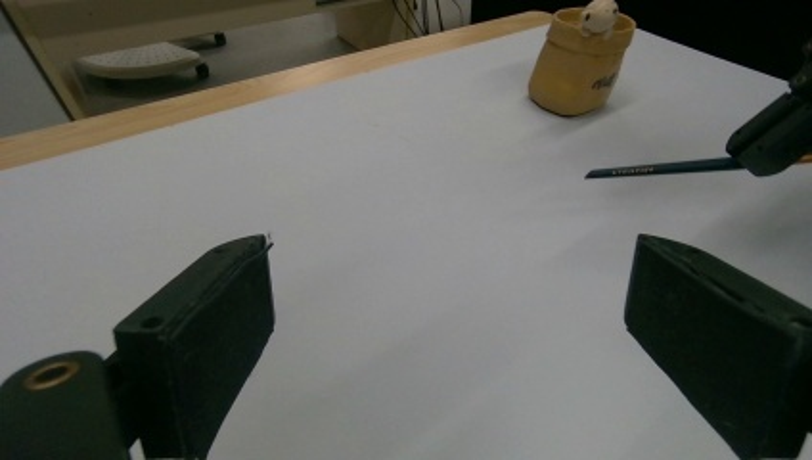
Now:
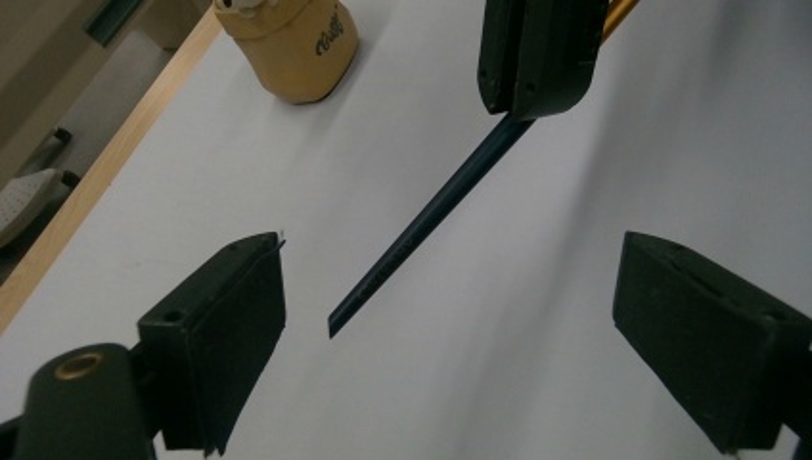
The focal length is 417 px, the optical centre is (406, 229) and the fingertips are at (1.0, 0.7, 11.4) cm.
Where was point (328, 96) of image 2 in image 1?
[570, 117]
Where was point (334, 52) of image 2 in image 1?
[598, 94]
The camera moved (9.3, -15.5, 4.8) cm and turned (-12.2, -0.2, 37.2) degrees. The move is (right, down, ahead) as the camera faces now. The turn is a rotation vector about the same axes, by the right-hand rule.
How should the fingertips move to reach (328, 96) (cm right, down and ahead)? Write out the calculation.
In image 1: (570, 117)
Lens distortion: small
With the camera's turn undone = (570, 117) rotated by (12.2, 0.2, -37.2) degrees = (447, -69)
Disparity in y = -69 - 96 = -165 px
Pixels from centre = -69 - 229 = -298 px
Depth = (focal length * move down - pixels from centre * move ahead) / disparity = (417 * (-15.5) - (-298) * 4.8) / (-165) = (-6463.5 - (-1430.4)) / (-165) = -5033.1 / (-165) = 30.5 cm
Right of the camera = (x - centre x) * depth / focal length = (328 - 406) * 30.5 / 417 = -5.7 cm
Down from the camera = (y - centre y) * depth / focal length = (96 - 229) * 30.5 / 417 = -9.7 cm
Offset = (right, down, depth) - fingertips = (-5.7, -9.7, 30.5) - (1.0, 0.7, 11.4) = (-6.7, -10.4, 19.1) cm
Would closing now pinch that exact spot? no
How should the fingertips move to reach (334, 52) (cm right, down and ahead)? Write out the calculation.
In image 1: (598, 94)
Lens distortion: small
With the camera's turn undone = (598, 94) rotated by (12.2, 0.2, -37.2) degrees = (458, -113)
Disparity in y = -113 - 52 = -165 px
Pixels from centre = -113 - 229 = -342 px
Depth = (focal length * move down - pixels from centre * move ahead) / disparity = (417 * (-15.5) - (-342) * 4.8) / (-165) = (-6463.5 - (-1641.6)) / (-165) = -4821.9 / (-165) = 29.2 cm
Right of the camera = (x - centre x) * depth / focal length = (334 - 406) * 29.2 / 417 = -5.0 cm
Down from the camera = (y - centre y) * depth / focal length = (52 - 229) * 29.2 / 417 = -12.4 cm
Offset = (right, down, depth) - fingertips = (-5.0, -12.4, 29.2) - (1.0, 0.7, 11.4) = (-6.0, -13.1, 17.8) cm
Would closing now pinch that exact spot? no
